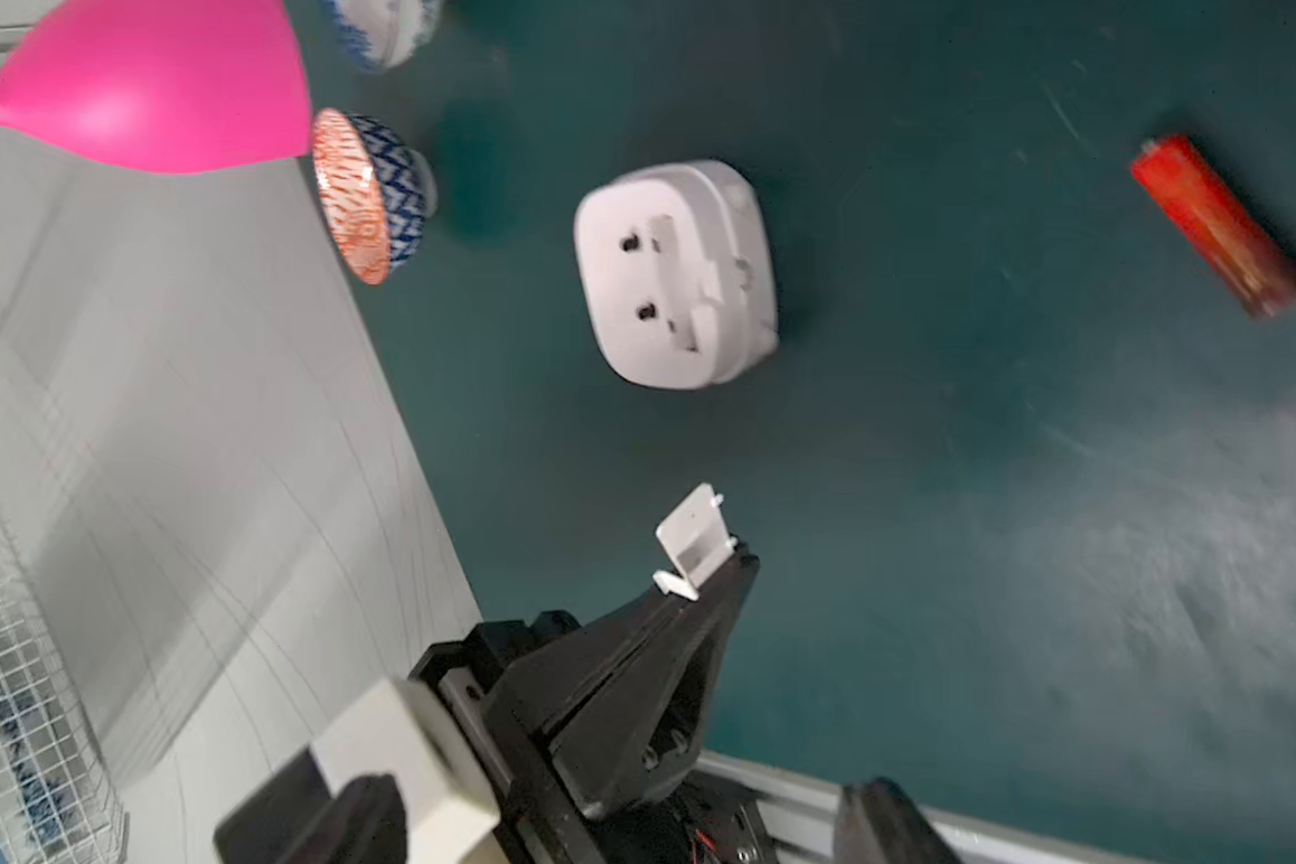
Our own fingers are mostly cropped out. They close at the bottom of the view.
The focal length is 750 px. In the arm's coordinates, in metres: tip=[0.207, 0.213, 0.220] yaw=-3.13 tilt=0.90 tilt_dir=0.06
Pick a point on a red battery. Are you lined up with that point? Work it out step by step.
Red battery: at (1261, 274)
Going straight down, the gripper lands at: (1203, 350)
Gap right in the image ≈ 0.006 m
Gap up in the image ≈ 0.025 m
Image right, in the arm's axes = (cos(yaw), sin(yaw)) = (cos(-3.13), sin(-3.13)) = (-1.000, -0.012)
Image up, in the arm's axes = (-sin(yaw), cos(yaw)) = (0.012, -1.000)
Move = gap right × image right + gap up × image up = 0.006 × (-1.000, -0.012) + 0.025 × (0.012, -1.000) = (-0.006, -0.025) m
Target = tip + move = (0.207, 0.213) + (-0.006, -0.025) = (0.201, 0.188) m
Distance to move = √((-0.006)² + (-0.025)²) = 0.026 m
Lined up (within 0.02 m)? 0.026 ≥ 0.02, so no
